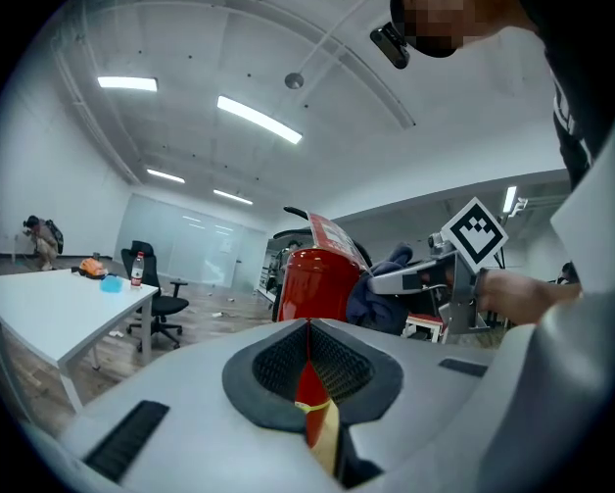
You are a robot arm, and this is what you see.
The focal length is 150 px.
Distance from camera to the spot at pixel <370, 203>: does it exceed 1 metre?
Yes.

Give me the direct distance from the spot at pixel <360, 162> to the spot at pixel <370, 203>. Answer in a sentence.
Measured point to point, the spot at pixel <360, 162> and the spot at pixel <370, 203> are 0.96 metres apart.

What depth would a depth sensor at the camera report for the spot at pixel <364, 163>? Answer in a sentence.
From the look of it, the spot at pixel <364, 163> is 2.39 metres from the camera.

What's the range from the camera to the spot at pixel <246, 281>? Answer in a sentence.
The spot at pixel <246, 281> lies at roughly 4.88 metres from the camera.

